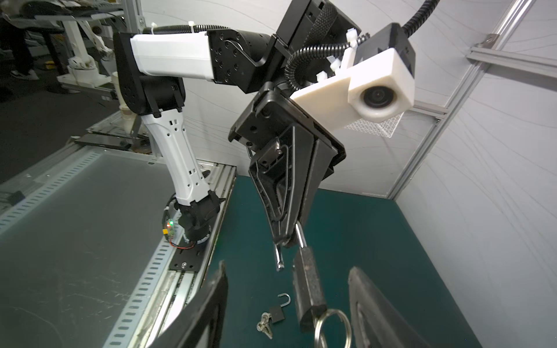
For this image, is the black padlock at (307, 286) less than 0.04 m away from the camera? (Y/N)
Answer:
N
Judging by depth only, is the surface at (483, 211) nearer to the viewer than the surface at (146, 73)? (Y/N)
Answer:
N
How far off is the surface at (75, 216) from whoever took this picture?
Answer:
0.514 m
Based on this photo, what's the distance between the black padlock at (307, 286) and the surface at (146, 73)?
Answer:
0.395 m
